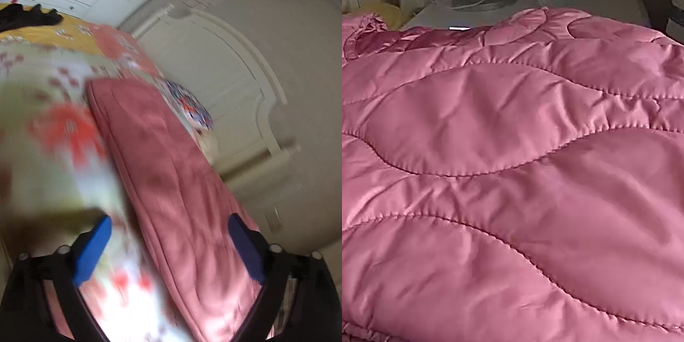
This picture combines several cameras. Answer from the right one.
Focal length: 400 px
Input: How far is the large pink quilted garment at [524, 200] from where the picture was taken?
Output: 12 centimeters
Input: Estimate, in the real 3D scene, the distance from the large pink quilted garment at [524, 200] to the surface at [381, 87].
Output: 11 centimeters
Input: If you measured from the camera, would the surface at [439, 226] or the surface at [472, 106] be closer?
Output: The surface at [439, 226]
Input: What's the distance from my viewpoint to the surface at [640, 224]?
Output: 11 centimeters
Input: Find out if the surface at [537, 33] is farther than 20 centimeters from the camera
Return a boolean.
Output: True
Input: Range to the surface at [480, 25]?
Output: 75 centimeters
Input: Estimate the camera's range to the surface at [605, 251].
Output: 10 centimeters
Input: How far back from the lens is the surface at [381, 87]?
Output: 19 centimeters
